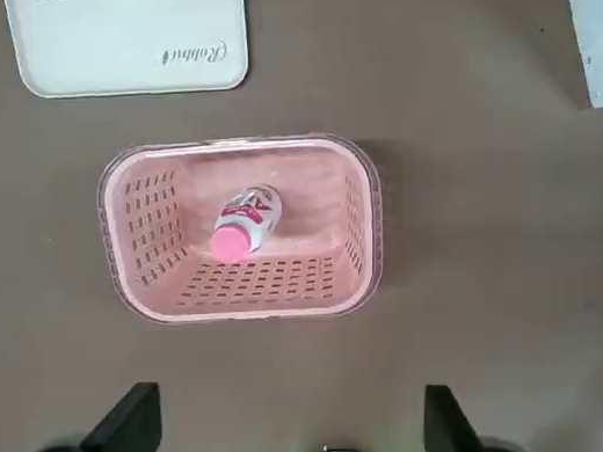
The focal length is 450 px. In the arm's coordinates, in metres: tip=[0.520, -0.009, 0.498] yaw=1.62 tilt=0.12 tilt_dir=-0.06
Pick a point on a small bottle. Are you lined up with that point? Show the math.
Small bottle: at (252, 214)
Spot straight below the gripper: (324, 194)
Offset right in the image ≈ -0.075 m
Offset up in the image ≈ 0.000 m
Image right, in the arm's axes = (cos(yaw), sin(yaw)) = (cos(1.62), sin(1.62)) = (-0.049, 0.999)
Image up, in the arm's axes = (-sin(yaw), cos(yaw)) = (-0.999, -0.049)
Move = offset right · image right + offset up · image up = -0.075 · (-0.049, 0.999) + 0.000 · (-0.999, -0.049) = (0.004, -0.075) m
New position = tip + move = (0.520, -0.009) + (0.004, -0.075) = (0.524, -0.084) m
Distance to move = √(0.004² + (-0.075)²) = 0.075 m
Lined up (within 0.02 m)? 0.075 ≥ 0.02, so no
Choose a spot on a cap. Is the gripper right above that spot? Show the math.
Cap: at (229, 243)
Spot straight below the gripper: (324, 194)
Offset right in the image ≈ -0.090 m
Offset up in the image ≈ -0.021 m
Image right, in the arm's axes = (cos(yaw), sin(yaw)) = (cos(1.62), sin(1.62)) = (-0.049, 0.999)
Image up, in the arm's axes = (-sin(yaw), cos(yaw)) = (-0.999, -0.049)
Move = offset right · image right + offset up · image up = -0.090 · (-0.049, 0.999) + (-0.021) · (-0.999, -0.049) = (0.025, -0.089) m
New position = tip + move = (0.520, -0.009) + (0.025, -0.089) = (0.545, -0.098) m
Distance to move = √(0.025² + (-0.089)²) = 0.092 m
Lined up (within 0.02 m)? 0.092 ≥ 0.02, so no
